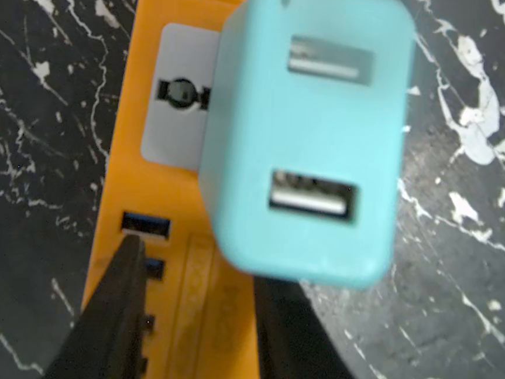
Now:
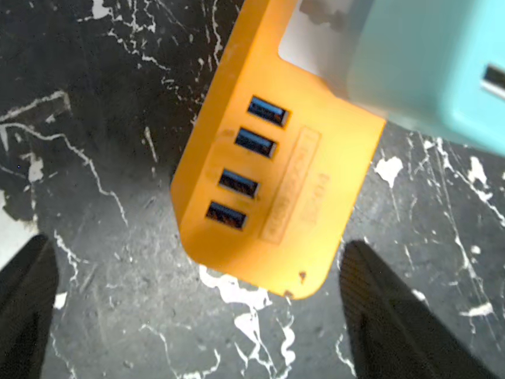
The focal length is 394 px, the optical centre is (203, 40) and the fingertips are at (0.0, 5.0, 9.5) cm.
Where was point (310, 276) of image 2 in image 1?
out of view
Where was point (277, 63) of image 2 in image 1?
[143, 167]
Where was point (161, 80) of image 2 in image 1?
[55, 221]
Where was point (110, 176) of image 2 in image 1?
[26, 346]
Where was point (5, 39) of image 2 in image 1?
out of view
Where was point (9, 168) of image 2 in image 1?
out of view
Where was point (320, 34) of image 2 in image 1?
[188, 119]
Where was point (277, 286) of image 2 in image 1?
out of view
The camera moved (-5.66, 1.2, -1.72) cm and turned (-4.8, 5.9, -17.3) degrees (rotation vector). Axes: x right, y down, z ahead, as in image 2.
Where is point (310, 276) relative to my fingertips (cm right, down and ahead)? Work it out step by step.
Same point in image 1: out of view, so can't triangulate
Estimated depth ≈ 11.7 cm
Right of the camera ≈ 3.2 cm
Down from the camera ≈ 6.6 cm
Offset = (right, down, depth) - fingertips = (3.2, 6.6, 11.7) - (0.0, 5.0, 9.5) = (3.2, 1.6, 2.2) cm
Between the fingers? no
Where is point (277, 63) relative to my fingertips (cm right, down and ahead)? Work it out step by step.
Same point in image 1: (143, 167)
Lens distortion: small
Corrected for the turn = (143, 167) rotated by (4.8, -5.9, 17.3) degrees = (72, 105)
Parallax in x = 72 - 277 = -205 px
Pixels from centre = 72 - 203 = -131 px
Depth = (focal length × move right - pixels from centre × move ahead) / parallax = (394 × (-5.66) - (-131) × (-1.72)) / (-205) = (-2230.04 - 225.32) / (-205) = -2455.36 / (-205) = 12.0 cm
Right of the camera = (x - centre x) × depth / focal length = (277 - 203) × 12.0 / 394 = 2.3 cm
Down from the camera = (y - centre y) × depth / focal length = (63 - 40) × 12.0 / 394 = 0.7 cm
Offset = (right, down, depth) - fingertips = (2.3, 0.7, 12.0) - (0.0, 5.0, 9.5) = (2.3, -4.3, 2.5) cm
Between the fingers? no
